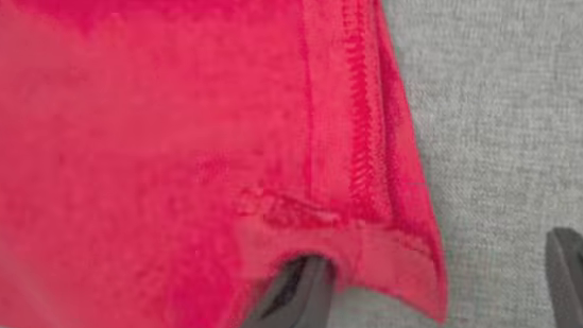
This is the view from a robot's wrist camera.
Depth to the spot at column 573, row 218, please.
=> about 11.7 cm
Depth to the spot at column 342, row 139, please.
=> about 13.0 cm
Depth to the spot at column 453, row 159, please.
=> about 13.0 cm
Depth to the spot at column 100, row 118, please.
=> about 16.2 cm
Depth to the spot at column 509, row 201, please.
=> about 12.3 cm
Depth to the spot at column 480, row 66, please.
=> about 12.8 cm
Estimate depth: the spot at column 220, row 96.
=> about 15.1 cm
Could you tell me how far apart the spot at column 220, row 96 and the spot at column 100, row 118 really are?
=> about 3.5 cm
